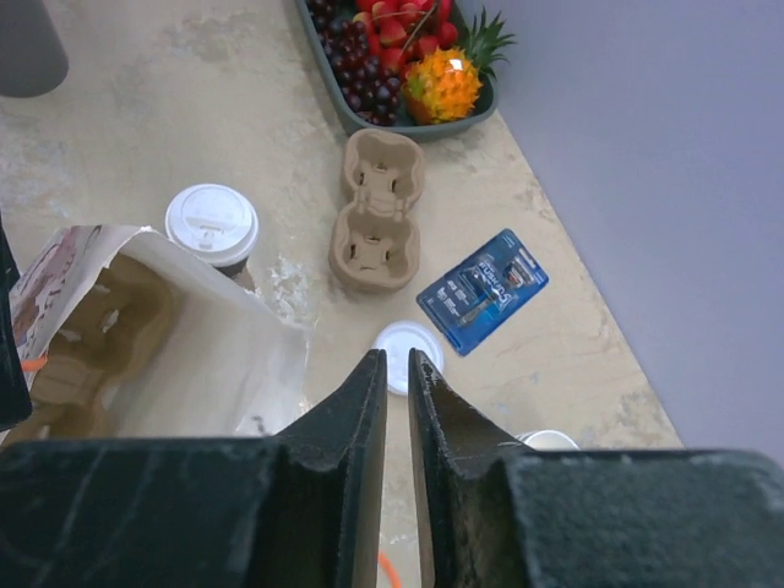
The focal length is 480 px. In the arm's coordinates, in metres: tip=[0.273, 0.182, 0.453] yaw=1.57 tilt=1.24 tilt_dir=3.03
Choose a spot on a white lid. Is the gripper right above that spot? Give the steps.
White lid: at (211, 219)
Where the gripper would land: (280, 443)
Gap right in the image: about -0.094 m
Gap up in the image: about 0.204 m
Image right, in the arm's axes = (cos(yaw), sin(yaw)) = (cos(1.57), sin(1.57)) = (0.001, 1.000)
Image up, in the arm's axes = (-sin(yaw), cos(yaw)) = (-1.000, 0.001)
Move = gap right * image right + gap up * image up = -0.094 * (0.001, 1.000) + 0.204 * (-1.000, 0.001) = (-0.204, -0.094) m
Target = tip + move = (0.273, 0.182) + (-0.204, -0.094) = (0.069, 0.088) m
Length of the move = sqrt((-0.204)^2 + (-0.094)^2) = 0.225 m
Lined up (within 0.02 m)? 0.225 >= 0.02, so no
